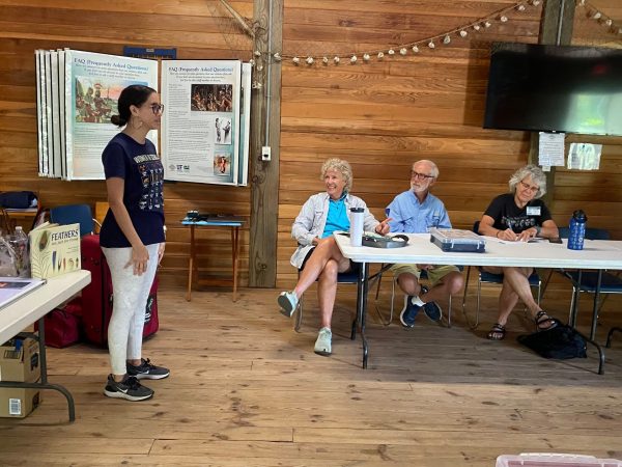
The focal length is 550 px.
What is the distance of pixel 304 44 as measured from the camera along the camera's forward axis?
4.24 metres

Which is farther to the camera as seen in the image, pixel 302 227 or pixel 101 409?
pixel 302 227

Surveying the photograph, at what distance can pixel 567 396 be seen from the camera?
272cm

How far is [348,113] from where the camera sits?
4.34 m

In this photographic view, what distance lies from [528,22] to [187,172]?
293cm

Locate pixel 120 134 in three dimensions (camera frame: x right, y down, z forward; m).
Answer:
(-0.81, -0.42, 2.33)

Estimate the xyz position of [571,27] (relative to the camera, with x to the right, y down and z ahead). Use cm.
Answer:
(205, -162, 432)

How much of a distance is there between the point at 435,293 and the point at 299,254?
0.92m

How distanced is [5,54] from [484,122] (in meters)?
3.67

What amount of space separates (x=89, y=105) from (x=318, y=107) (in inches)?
67.8

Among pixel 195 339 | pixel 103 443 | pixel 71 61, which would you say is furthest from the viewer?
pixel 71 61

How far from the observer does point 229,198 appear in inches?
174

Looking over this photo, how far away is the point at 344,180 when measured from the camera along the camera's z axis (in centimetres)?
364

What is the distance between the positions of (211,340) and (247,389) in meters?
0.71

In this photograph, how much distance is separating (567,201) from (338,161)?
215cm

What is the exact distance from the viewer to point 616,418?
2.52 meters

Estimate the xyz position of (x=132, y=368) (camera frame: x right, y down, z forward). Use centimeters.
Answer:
(-87, 66, 269)

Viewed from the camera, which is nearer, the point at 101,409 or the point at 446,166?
the point at 101,409

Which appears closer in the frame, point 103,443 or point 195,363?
point 103,443

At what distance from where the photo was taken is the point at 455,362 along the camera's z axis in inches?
123

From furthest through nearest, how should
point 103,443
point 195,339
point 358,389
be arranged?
point 195,339 > point 358,389 > point 103,443

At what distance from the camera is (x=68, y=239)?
6.77ft

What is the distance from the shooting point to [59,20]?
4.11 metres
